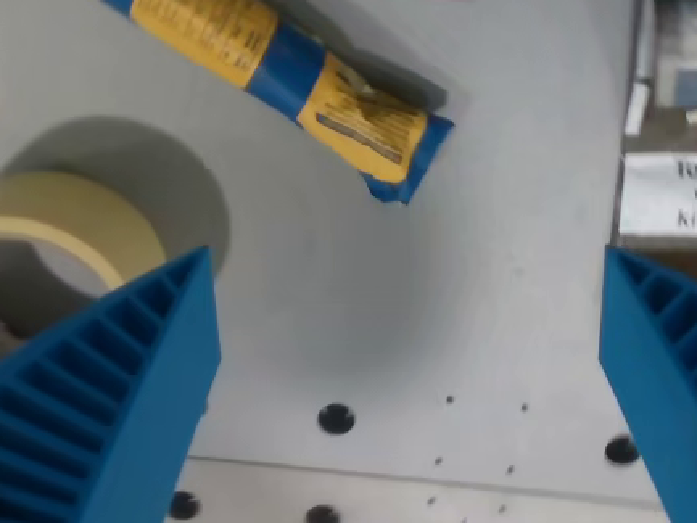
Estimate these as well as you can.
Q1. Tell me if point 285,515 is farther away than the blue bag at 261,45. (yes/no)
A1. Yes

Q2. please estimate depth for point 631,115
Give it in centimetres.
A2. 39.0 centimetres

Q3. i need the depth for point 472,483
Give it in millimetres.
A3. 480 millimetres

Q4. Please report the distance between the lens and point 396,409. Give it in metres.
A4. 0.464 metres

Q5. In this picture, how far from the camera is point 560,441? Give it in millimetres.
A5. 467 millimetres

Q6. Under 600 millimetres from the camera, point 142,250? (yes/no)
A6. Yes

